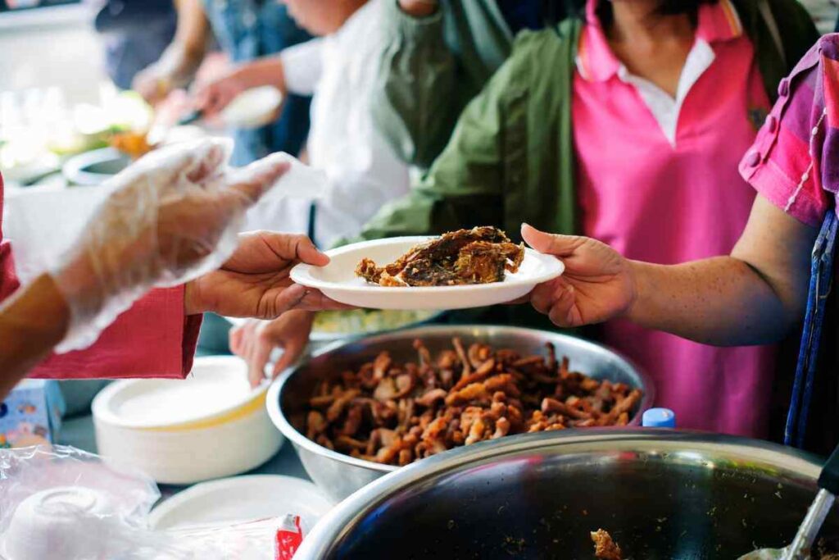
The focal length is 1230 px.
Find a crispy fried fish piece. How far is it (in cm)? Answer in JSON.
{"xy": [450, 261], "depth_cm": 119.5}
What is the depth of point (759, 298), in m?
1.313
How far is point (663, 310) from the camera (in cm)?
132.1
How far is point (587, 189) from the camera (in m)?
1.605
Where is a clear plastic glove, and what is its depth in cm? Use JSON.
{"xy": [157, 230], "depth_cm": 88.5}
